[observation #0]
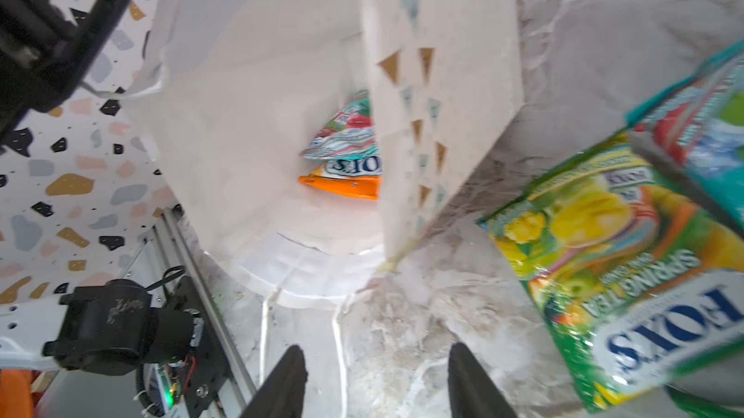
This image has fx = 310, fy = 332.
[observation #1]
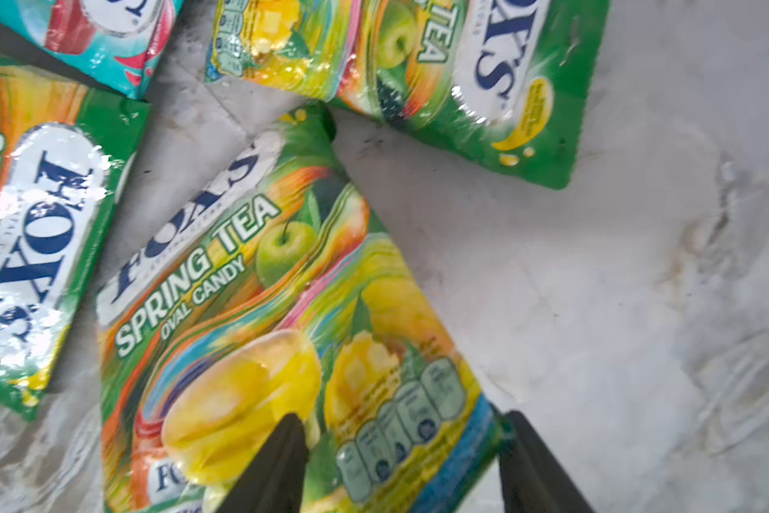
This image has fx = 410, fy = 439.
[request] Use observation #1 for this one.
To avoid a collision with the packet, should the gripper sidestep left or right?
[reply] right
